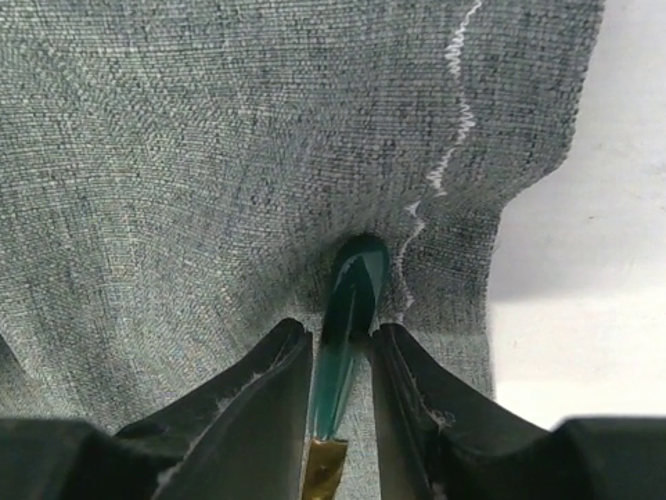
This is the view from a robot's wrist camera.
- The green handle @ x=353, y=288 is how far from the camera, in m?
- 0.135 m
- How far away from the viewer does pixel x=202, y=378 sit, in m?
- 0.173 m
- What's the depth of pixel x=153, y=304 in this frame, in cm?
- 15.2 cm
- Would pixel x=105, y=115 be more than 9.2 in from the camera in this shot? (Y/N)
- N
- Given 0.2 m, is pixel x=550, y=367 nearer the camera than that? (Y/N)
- Y
